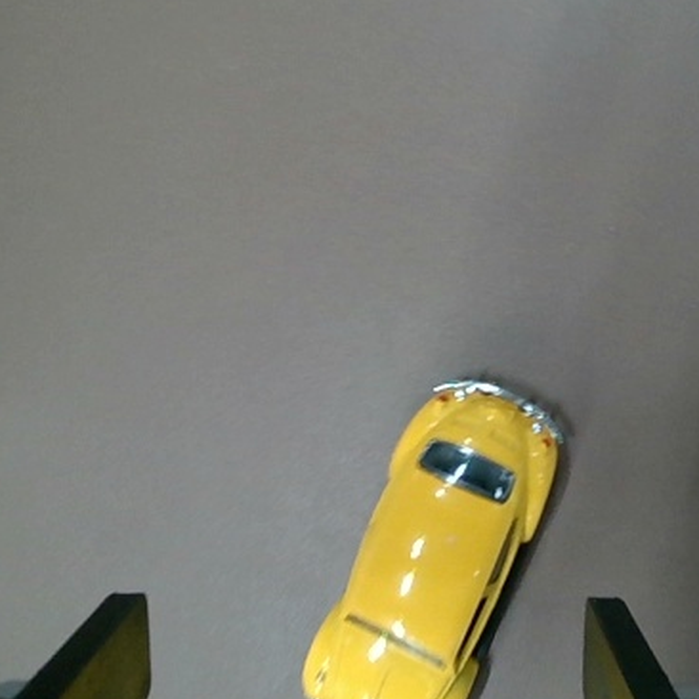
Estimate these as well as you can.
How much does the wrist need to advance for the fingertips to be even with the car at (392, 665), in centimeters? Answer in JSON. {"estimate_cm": 2.6}
